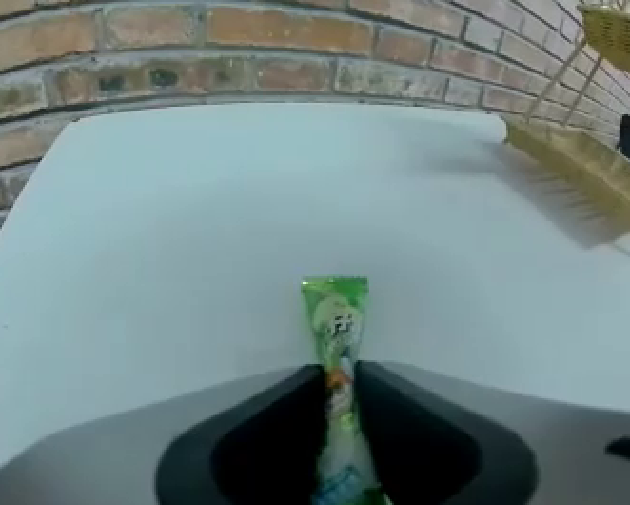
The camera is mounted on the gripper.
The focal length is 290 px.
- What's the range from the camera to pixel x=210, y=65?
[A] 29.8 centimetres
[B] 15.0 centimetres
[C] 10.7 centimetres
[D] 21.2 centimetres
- A
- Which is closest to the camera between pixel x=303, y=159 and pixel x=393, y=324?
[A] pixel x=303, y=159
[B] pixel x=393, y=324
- B
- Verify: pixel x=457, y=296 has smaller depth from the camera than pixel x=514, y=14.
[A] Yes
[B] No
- A
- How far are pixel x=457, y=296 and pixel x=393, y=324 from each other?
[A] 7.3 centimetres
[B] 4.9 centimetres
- B
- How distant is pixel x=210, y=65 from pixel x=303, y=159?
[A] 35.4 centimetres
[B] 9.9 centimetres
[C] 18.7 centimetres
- C
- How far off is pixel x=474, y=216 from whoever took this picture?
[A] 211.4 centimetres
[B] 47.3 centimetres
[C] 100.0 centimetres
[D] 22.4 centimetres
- D
